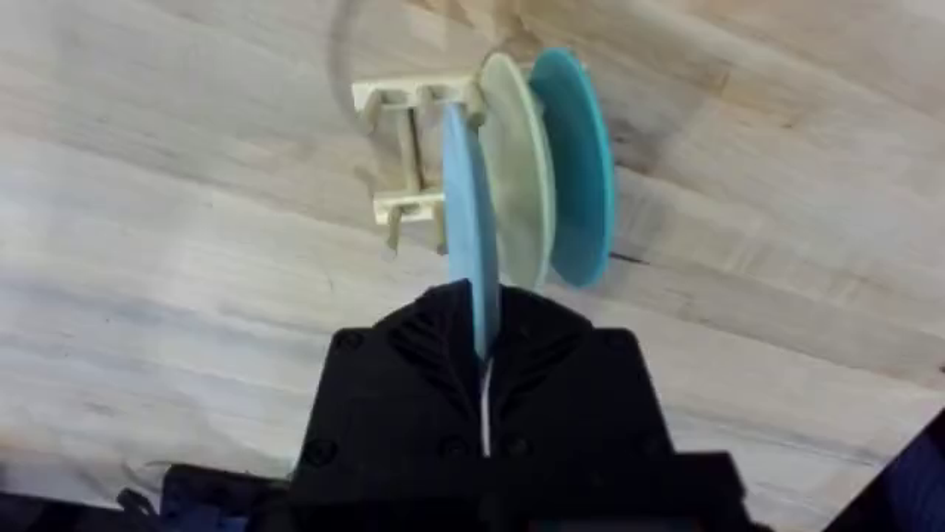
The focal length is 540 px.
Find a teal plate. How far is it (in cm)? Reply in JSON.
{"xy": [581, 155], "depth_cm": 22.5}
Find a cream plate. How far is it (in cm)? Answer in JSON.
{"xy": [516, 163], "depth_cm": 24.0}
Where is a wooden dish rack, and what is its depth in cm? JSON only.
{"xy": [411, 166], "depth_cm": 31.8}
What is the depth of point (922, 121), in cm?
33.3
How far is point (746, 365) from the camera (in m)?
0.418
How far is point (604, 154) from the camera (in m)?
0.208
